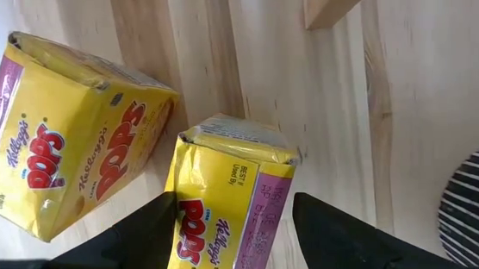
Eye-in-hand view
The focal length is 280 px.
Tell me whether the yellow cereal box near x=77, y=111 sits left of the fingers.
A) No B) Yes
B
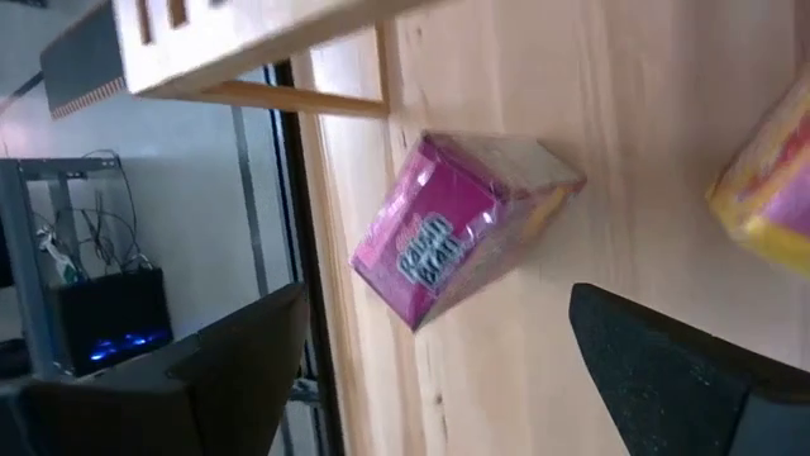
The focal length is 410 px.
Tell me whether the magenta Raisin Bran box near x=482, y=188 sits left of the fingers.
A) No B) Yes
A
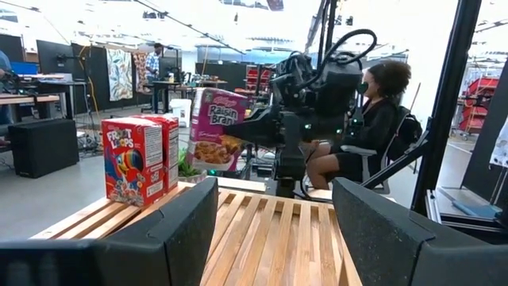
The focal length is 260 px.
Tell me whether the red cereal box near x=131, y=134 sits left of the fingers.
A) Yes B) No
A
